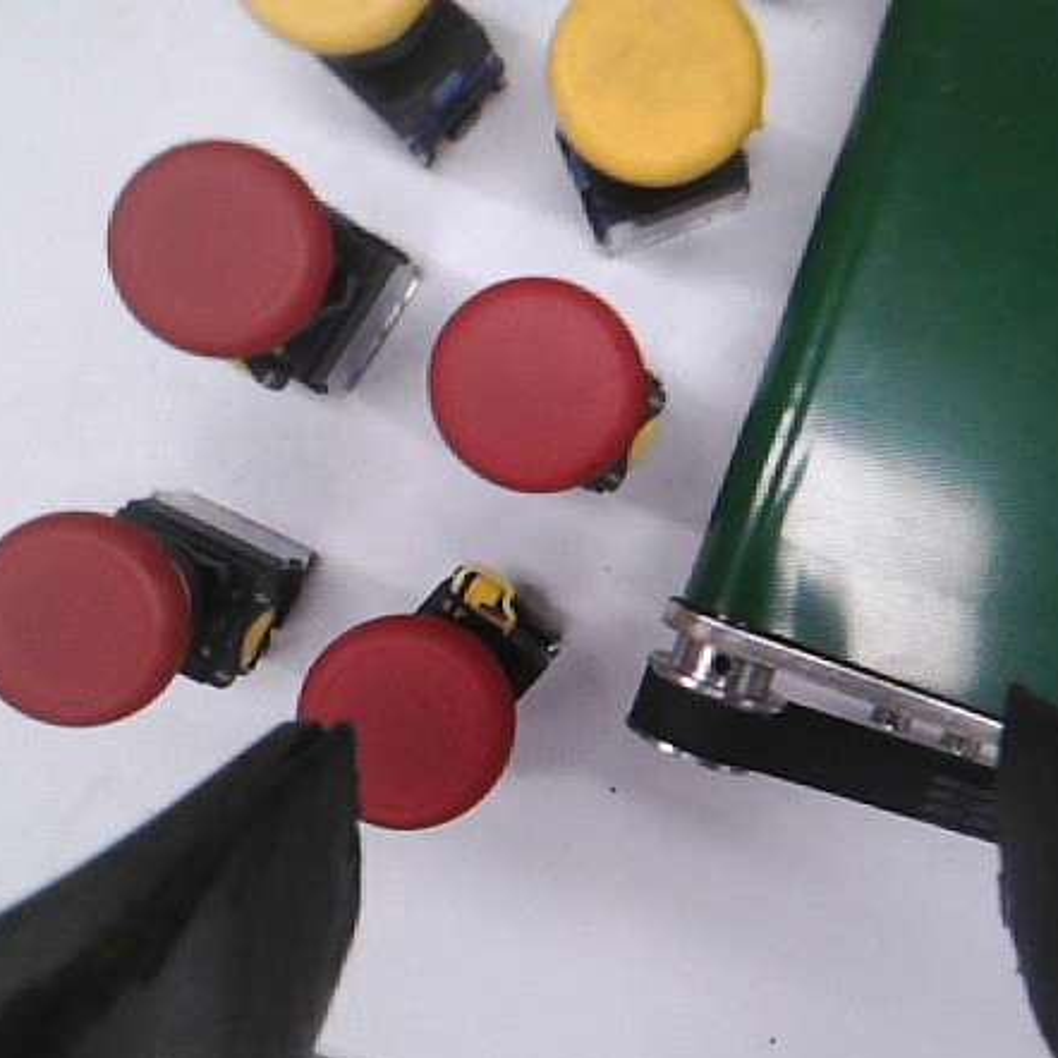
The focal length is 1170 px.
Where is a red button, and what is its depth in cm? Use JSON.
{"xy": [223, 252], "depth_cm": 20.2}
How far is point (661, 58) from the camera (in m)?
0.201
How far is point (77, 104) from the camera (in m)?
0.273
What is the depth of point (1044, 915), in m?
0.108
